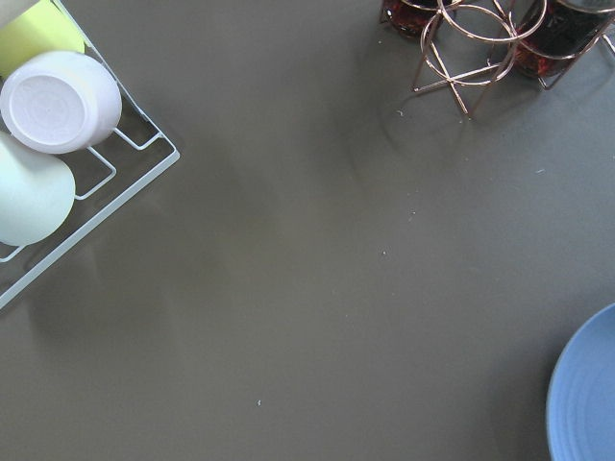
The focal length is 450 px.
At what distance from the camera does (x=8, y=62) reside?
0.315 metres

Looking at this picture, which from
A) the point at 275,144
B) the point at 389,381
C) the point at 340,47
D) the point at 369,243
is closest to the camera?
the point at 389,381

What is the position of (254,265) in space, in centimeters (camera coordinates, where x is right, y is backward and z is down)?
(-5.0, -41.1, 3.0)

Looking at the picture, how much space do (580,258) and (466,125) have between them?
16.5 cm

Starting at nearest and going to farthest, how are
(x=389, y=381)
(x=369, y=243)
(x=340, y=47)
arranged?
(x=389, y=381) < (x=369, y=243) < (x=340, y=47)

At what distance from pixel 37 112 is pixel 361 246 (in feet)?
0.898

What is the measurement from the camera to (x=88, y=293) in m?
0.407

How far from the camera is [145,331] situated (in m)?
0.397

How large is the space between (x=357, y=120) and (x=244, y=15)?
175mm

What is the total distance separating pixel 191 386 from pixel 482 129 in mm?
366

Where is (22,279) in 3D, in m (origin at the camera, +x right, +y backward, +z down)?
(-0.257, -0.402, 0.041)

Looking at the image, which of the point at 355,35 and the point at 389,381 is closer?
the point at 389,381

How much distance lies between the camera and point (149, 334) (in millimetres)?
396

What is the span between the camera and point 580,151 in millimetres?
437

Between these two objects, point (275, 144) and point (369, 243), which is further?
point (275, 144)

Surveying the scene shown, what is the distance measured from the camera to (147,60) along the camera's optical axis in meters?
0.472

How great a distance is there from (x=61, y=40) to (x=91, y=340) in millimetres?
247

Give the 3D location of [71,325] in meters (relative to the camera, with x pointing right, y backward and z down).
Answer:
(-0.211, -0.399, 0.082)

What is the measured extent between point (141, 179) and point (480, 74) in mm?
356

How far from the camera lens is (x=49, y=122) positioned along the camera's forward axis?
0.969ft

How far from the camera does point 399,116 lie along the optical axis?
0.450 metres

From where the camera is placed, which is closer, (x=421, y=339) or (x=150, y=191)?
(x=421, y=339)

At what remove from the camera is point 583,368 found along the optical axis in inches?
14.78
